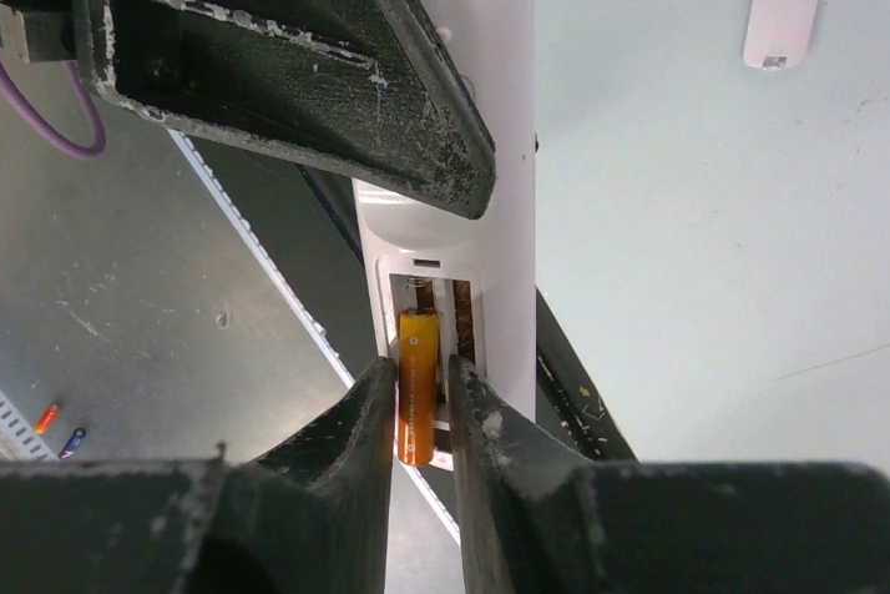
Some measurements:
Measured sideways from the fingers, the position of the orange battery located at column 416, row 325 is 0.1 centimeters left.
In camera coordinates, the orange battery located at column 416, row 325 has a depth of 13.4 centimeters.
